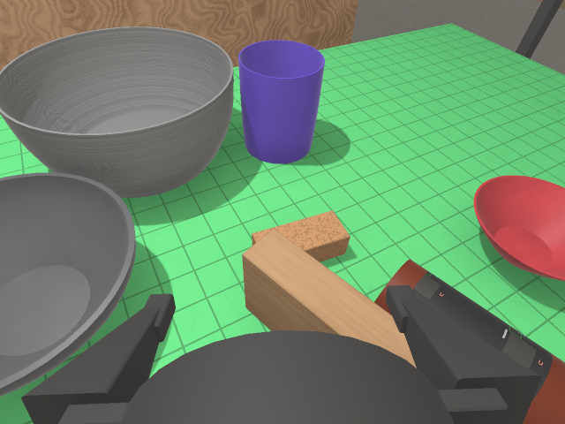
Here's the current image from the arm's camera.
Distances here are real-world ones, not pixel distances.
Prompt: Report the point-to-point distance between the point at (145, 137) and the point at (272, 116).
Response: 0.13 metres.

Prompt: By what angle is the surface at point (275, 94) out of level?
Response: 90 deg.

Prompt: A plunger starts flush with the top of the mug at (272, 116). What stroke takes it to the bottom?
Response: 0.10 metres.

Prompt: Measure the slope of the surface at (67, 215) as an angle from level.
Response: 52 deg.

